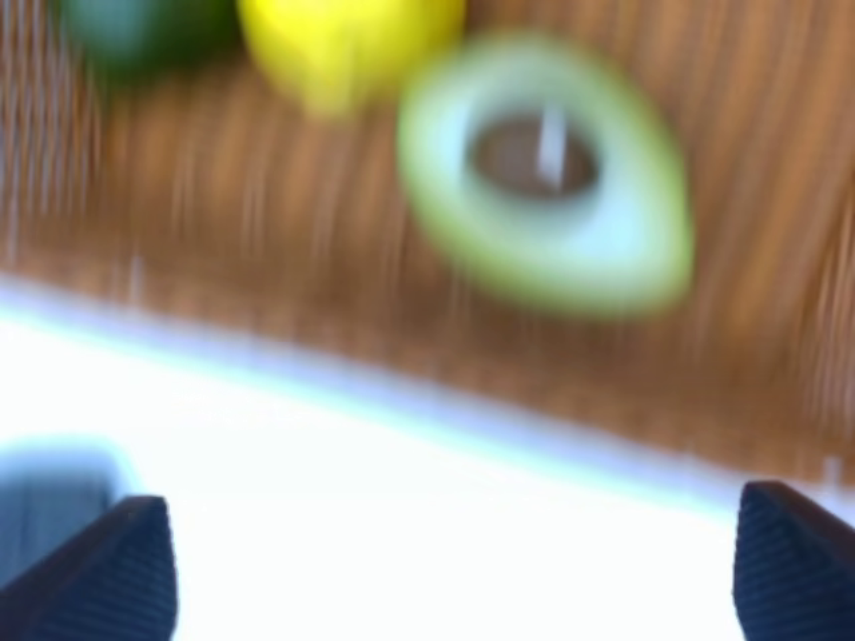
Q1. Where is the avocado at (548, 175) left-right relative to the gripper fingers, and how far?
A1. Right: 3.3 centimetres

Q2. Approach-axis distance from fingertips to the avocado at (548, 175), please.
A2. 14.5 centimetres

